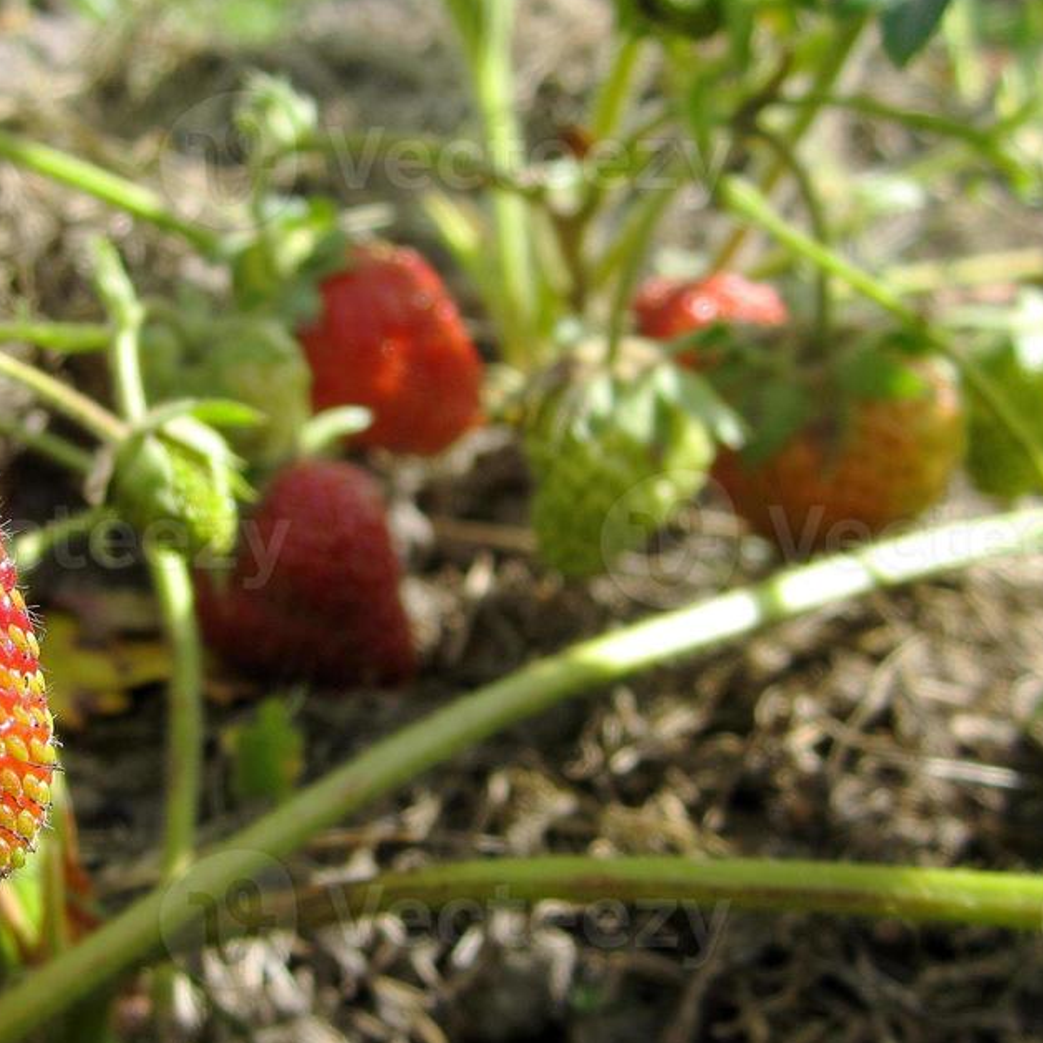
- What's the 3D distance the strawberry stem located at (164,587) to the surface at (705,735)?
- 6.2 centimetres
- How far is the surface at (587,436) from me, looking through this camera?
- 20.7 centimetres
- What's the length of the vector from the surface at (690,707) to the surface at (465,828)?
- 2.9 centimetres
- Looking at this photo, what's the depth of the surface at (705,735)?
- 21.5 centimetres
